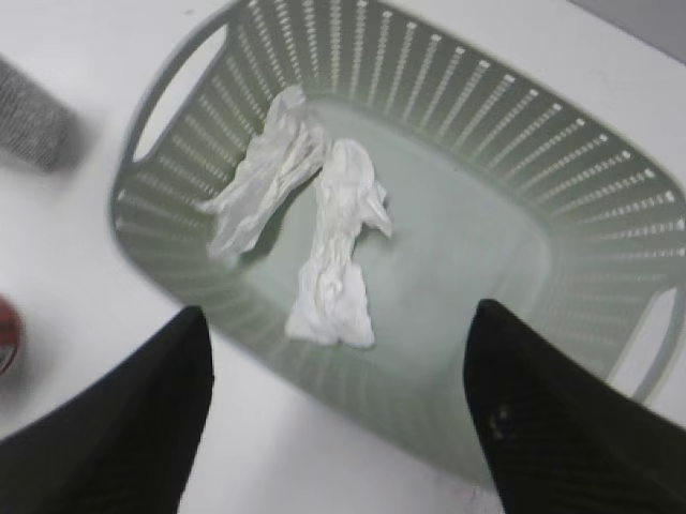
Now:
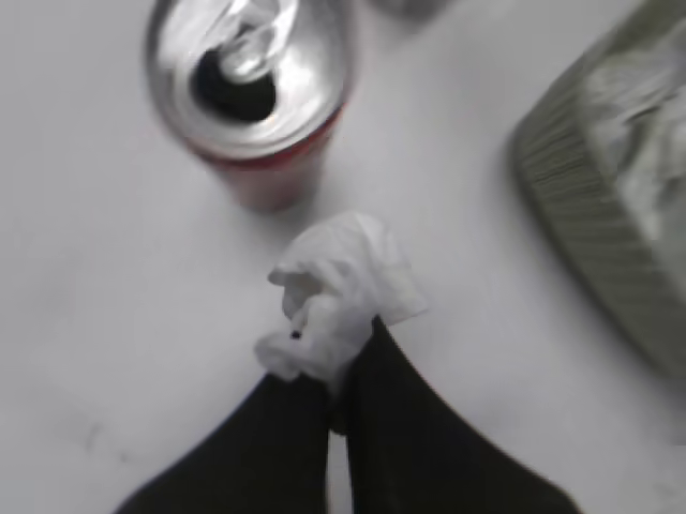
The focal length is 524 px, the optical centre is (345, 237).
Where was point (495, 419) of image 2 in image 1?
out of view
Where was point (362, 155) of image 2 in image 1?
[62, 328]
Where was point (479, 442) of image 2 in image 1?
on the gripper
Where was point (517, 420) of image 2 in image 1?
out of view
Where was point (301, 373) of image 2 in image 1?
on the gripper
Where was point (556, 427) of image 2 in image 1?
out of view
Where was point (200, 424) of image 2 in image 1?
out of view
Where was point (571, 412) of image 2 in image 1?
out of view
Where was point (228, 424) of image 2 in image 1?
on the gripper
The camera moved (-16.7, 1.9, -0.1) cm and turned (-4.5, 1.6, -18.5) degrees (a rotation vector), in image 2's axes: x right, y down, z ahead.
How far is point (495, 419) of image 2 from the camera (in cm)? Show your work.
Match in image 1: out of view, so can't triangulate
Estimated depth ≈ 26.8 cm
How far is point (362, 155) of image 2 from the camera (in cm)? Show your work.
Match in image 1: (62, 328)
Lens distortion: small
With the camera's turn undone = (62, 328) rotated by (4.5, -1.6, 18.5) degrees = (36, 190)
Parallax in x = 36 - 362 = -326 px
Pixels from centre = 36 - 345 = -309 px
Depth = (focal length · move right - pixels from centre · move ahead) / parallax = (524 · (-16.7) - (-309) · (-0.1)) / (-326) = (-8750.8 - 30.9) / (-326) = -8781.7 / (-326) = 26.9 cm
